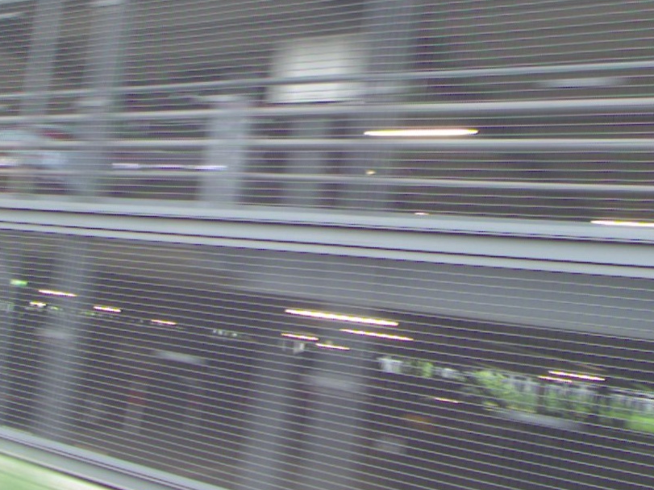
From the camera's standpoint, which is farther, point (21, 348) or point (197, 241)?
point (21, 348)

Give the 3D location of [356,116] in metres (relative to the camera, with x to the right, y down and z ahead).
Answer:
(0.19, -0.80, 5.30)

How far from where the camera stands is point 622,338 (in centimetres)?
441

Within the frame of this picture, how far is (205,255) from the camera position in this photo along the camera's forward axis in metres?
5.57

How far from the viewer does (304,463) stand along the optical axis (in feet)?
39.3

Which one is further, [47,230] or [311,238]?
[47,230]

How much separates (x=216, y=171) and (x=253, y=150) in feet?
1.00

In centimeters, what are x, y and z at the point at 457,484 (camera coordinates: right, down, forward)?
(199, 354, 1205)

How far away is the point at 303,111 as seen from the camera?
5573 mm

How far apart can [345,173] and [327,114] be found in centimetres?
67

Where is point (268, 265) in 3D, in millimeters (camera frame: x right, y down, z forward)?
(-424, 147, 5736)

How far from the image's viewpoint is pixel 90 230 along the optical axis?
610cm

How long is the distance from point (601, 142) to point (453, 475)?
378 inches

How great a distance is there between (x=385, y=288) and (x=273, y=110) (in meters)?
1.74

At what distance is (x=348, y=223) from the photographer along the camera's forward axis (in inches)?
198

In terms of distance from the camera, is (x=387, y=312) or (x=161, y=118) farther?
(x=161, y=118)

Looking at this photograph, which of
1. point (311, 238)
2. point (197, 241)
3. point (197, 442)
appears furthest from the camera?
point (197, 442)

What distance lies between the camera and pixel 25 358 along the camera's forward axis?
248 inches

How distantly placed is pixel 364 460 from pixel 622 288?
9.43m

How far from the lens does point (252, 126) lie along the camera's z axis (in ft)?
18.2

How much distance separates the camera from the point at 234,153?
5810 mm

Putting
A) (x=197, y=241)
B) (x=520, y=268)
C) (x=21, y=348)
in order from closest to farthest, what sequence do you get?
1. (x=520, y=268)
2. (x=197, y=241)
3. (x=21, y=348)

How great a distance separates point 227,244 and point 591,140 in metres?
2.40
